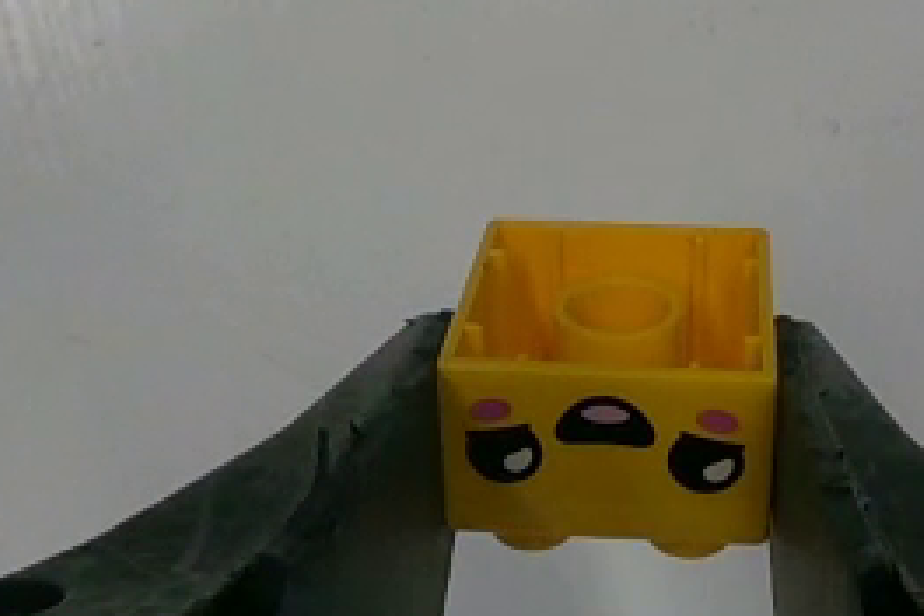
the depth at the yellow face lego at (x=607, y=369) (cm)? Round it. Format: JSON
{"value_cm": 13}
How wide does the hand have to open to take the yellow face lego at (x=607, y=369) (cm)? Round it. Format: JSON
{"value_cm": 3}
